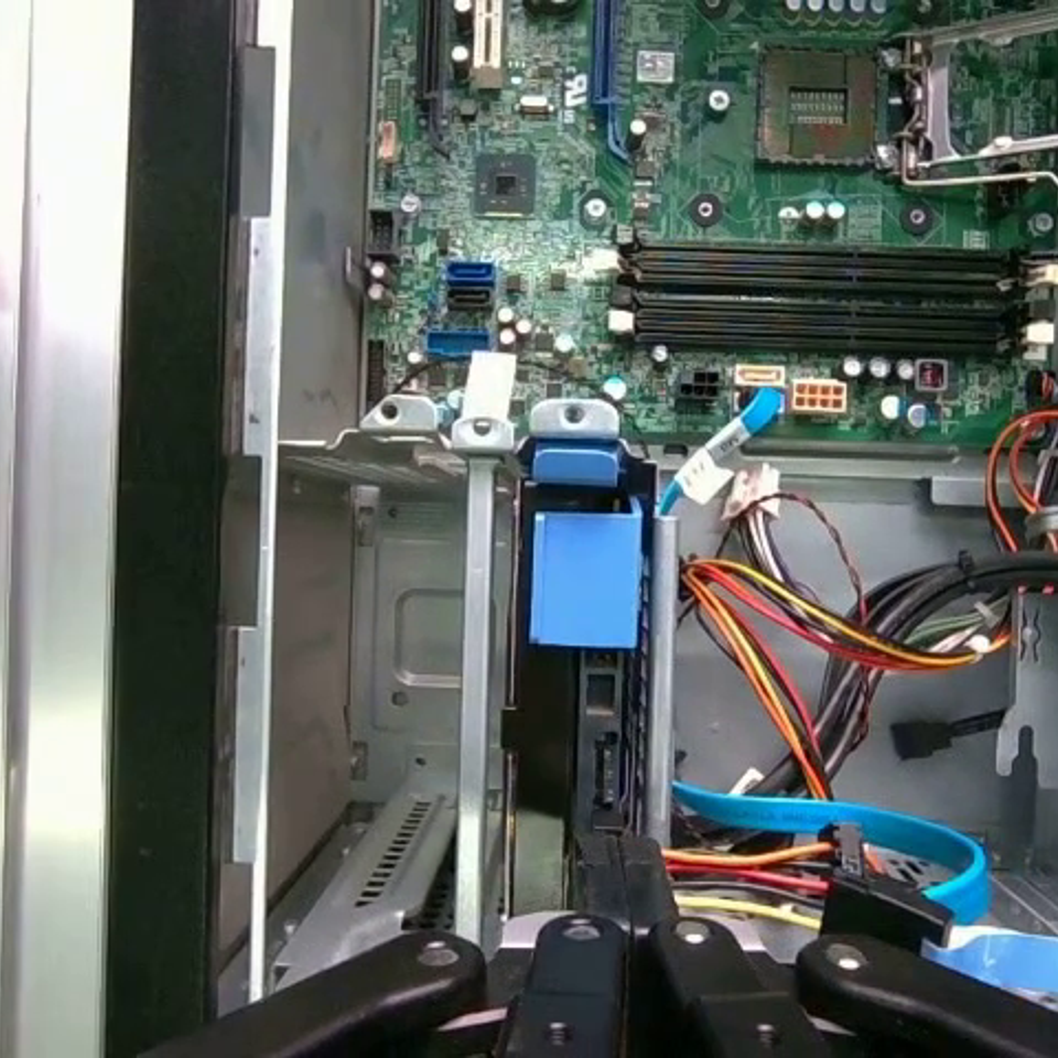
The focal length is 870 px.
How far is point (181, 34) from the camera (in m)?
0.15
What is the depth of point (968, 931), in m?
0.12
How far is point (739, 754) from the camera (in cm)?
32.2
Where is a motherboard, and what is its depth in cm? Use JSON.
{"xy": [640, 197], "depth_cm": 30.5}
